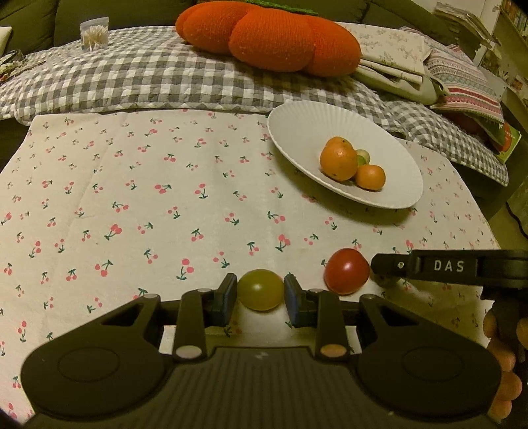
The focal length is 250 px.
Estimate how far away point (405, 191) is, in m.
0.259
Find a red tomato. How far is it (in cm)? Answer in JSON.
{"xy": [346, 271], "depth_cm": 18.2}
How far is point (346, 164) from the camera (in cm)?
23.9
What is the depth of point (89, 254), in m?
0.172
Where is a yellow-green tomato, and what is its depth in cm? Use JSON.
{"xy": [260, 290], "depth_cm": 15.9}
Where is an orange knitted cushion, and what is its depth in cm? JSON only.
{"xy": [264, 36], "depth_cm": 27.6}
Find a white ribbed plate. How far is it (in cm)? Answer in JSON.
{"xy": [389, 184], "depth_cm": 27.7}
